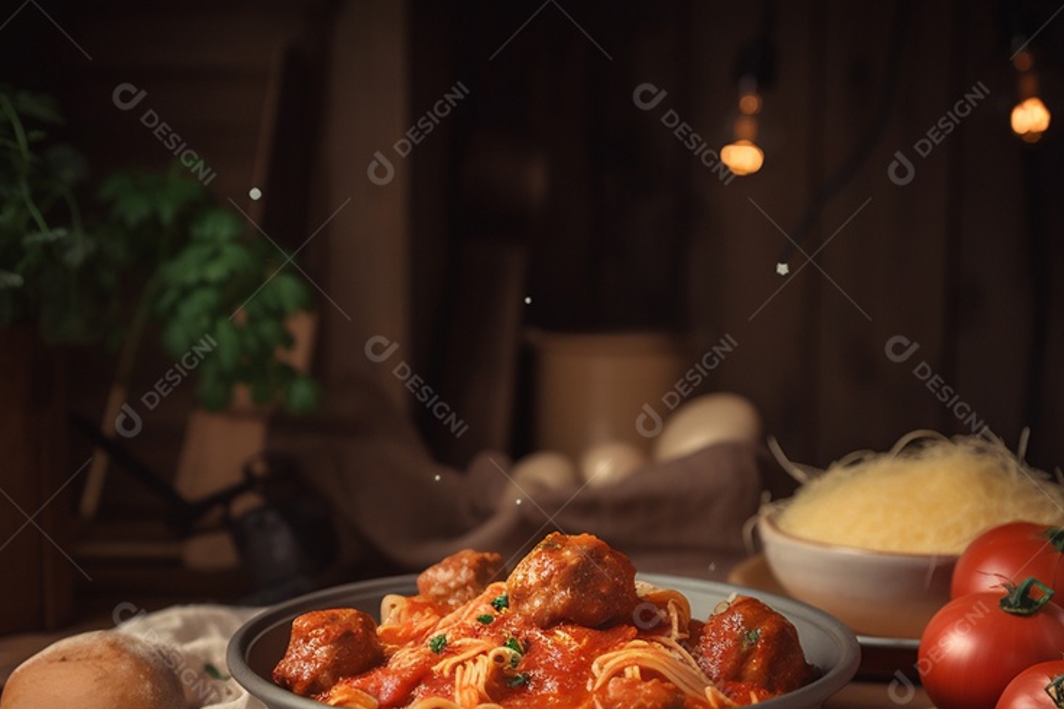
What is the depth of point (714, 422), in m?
1.261
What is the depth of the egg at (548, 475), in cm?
123.2
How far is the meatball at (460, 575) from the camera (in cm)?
92.1
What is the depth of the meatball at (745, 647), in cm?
83.3
